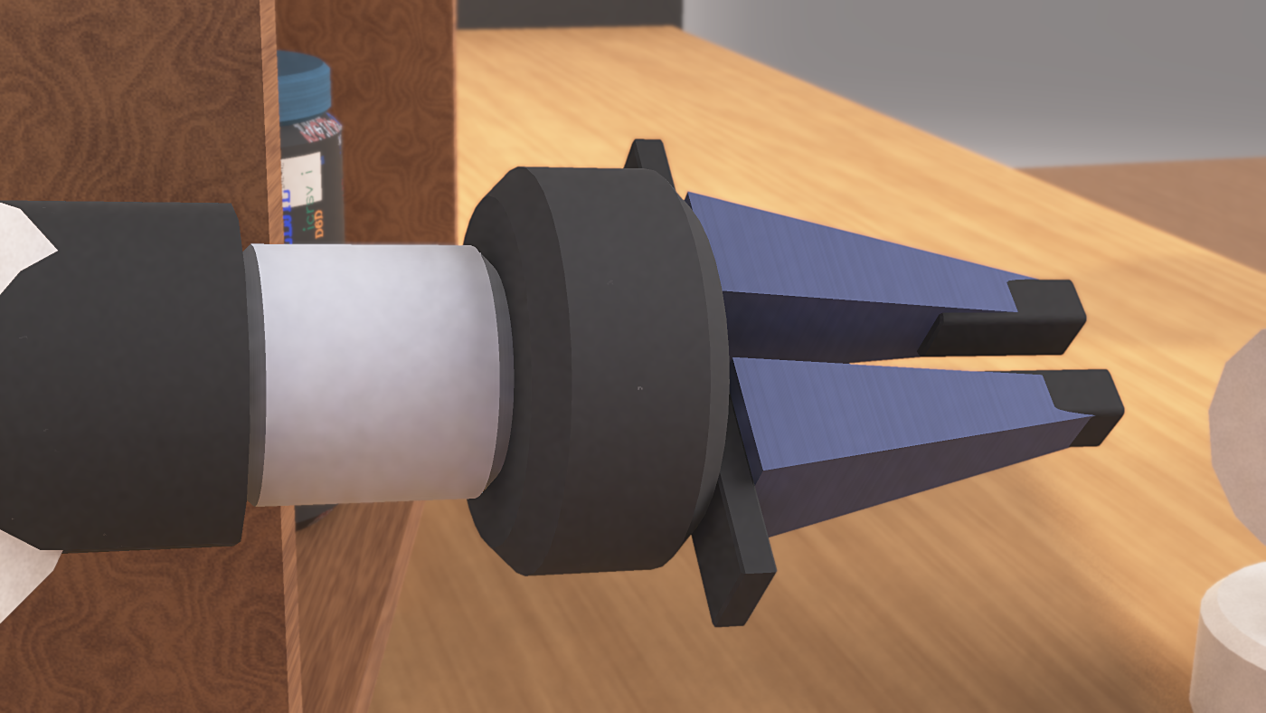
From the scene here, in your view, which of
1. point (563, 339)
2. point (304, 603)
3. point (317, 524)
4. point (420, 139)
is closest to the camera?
point (563, 339)

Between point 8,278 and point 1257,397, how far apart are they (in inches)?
12.86

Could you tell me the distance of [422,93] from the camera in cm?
72.7

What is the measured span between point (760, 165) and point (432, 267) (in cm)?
95.8

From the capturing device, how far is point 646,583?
58.7 centimetres

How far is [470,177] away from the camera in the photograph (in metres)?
1.17

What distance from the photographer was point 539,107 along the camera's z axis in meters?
1.43

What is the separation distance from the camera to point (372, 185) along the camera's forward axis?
738 mm

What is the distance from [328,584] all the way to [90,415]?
0.30 meters

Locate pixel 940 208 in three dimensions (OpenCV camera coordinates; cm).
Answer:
(18.8, -9.0, 111.4)

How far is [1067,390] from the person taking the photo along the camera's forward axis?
32.0 cm

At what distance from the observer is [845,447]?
0.29 meters

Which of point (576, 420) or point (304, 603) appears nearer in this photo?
point (576, 420)

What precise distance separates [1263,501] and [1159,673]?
0.08 metres

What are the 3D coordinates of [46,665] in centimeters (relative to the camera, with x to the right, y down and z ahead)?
(-11.9, 6.3, 37.1)

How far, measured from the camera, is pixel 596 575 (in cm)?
59.1

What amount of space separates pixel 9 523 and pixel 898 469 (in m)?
0.14

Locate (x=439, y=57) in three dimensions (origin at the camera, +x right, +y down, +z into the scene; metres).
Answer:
(-0.077, -0.119, 0.723)

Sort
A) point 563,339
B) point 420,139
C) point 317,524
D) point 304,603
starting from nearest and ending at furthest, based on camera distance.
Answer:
1. point 563,339
2. point 304,603
3. point 317,524
4. point 420,139

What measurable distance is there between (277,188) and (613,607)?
0.828ft

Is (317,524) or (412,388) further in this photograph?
(317,524)

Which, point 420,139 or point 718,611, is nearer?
point 718,611

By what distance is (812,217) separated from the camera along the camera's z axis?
108.4 centimetres
